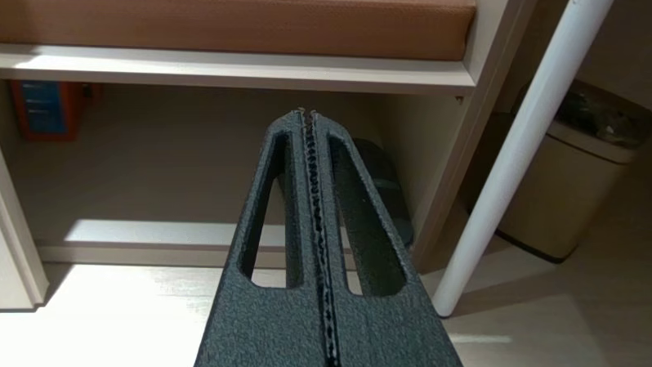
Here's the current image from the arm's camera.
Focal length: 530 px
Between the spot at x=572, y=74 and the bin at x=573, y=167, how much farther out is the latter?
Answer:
The bin at x=573, y=167 is 32.8 centimeters farther back.
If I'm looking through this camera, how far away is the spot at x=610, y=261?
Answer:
It's roughly 110.9 centimeters from the lens.
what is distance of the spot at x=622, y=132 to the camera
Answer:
Depth: 89.0 centimeters.
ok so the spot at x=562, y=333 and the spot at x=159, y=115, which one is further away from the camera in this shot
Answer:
That would be the spot at x=159, y=115.
